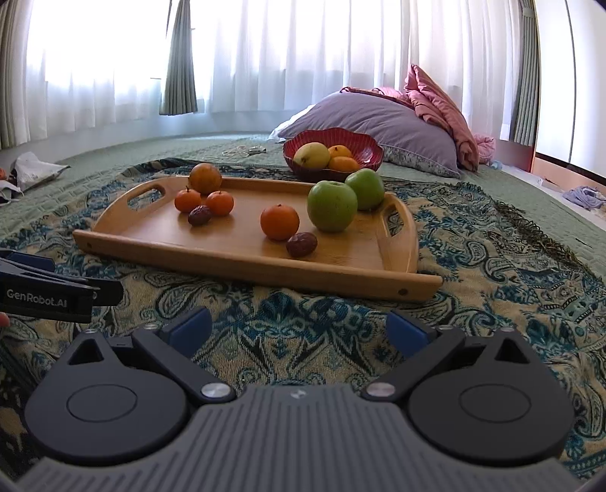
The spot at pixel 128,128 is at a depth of 133.0 cm.
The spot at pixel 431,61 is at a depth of 127.1 cm.
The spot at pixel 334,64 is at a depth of 141.2 cm.
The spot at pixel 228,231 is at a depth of 31.0 cm.
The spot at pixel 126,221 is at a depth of 30.5 cm.
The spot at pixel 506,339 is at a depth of 6.7 cm.
